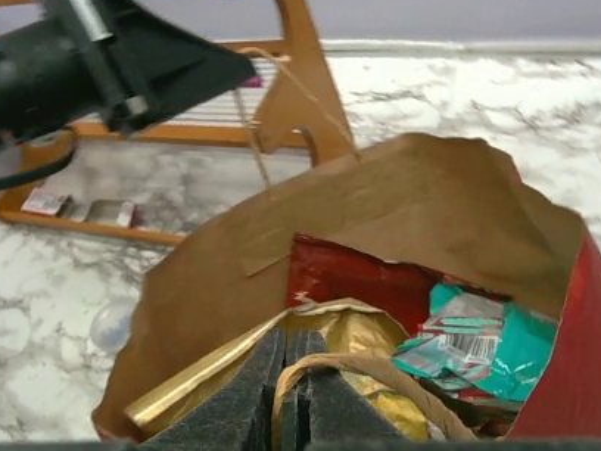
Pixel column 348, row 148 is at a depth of 68.0 centimeters.
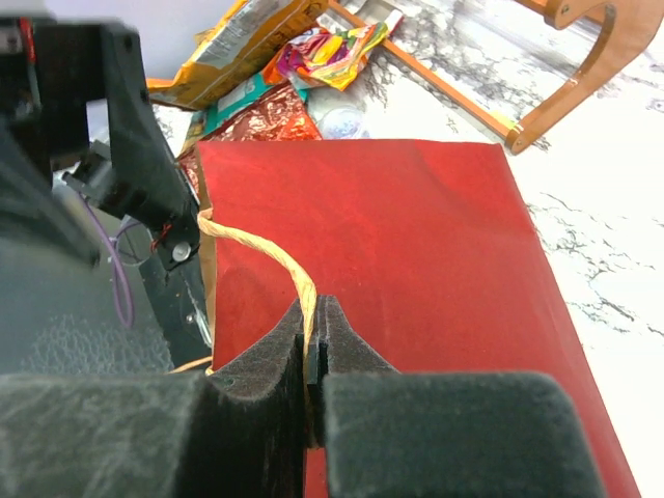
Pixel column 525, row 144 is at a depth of 43.6 centimeters.
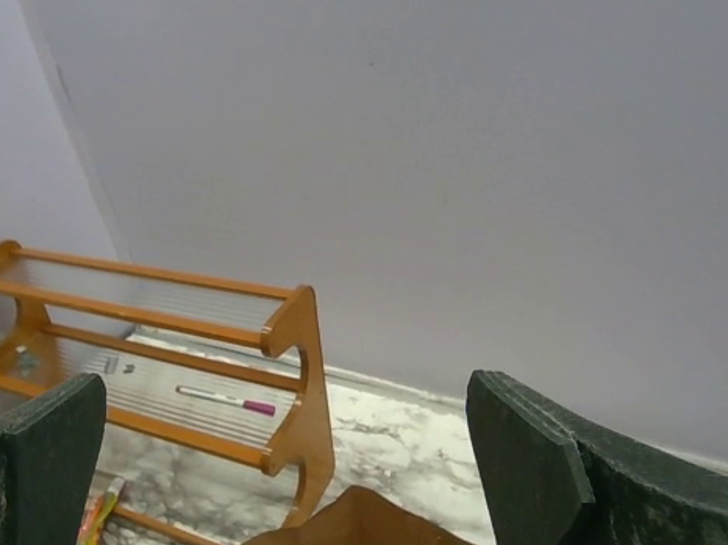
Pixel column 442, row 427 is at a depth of 90.4 centimeters.
